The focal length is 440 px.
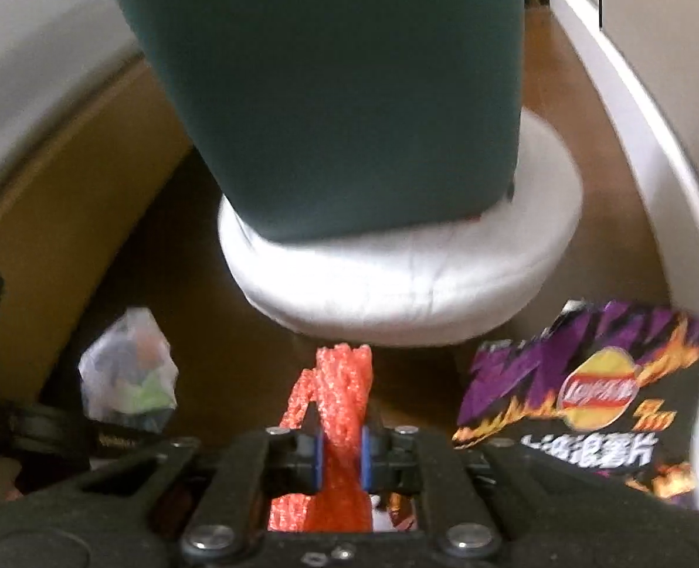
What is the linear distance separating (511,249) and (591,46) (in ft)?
2.135

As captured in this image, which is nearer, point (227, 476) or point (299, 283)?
point (227, 476)

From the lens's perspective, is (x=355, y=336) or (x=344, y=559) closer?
(x=344, y=559)

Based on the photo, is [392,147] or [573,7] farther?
[573,7]

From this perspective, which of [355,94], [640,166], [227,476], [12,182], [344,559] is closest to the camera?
[344,559]

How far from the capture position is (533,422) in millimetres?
269

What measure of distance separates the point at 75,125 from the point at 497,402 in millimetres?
382

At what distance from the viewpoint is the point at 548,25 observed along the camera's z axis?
0.830 metres

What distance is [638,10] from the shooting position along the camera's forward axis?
380mm

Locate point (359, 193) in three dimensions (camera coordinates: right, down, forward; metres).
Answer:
(0.006, -0.050, 0.238)

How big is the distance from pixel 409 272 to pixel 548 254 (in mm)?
86

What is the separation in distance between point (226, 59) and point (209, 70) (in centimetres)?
1.1

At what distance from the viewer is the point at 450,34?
0.169 metres

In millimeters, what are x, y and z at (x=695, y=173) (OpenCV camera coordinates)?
(329, -111, 309)

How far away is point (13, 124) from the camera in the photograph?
0.253 m

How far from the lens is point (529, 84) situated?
66.7cm

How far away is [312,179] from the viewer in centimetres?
23.3

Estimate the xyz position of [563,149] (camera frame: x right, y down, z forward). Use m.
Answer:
(0.161, -0.103, 0.290)

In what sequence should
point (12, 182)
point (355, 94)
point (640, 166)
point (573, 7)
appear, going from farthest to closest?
point (573, 7)
point (640, 166)
point (12, 182)
point (355, 94)

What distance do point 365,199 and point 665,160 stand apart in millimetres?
359

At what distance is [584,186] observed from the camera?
1.622 ft

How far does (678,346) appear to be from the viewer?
26.0 cm

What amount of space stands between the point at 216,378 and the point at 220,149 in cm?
26.1
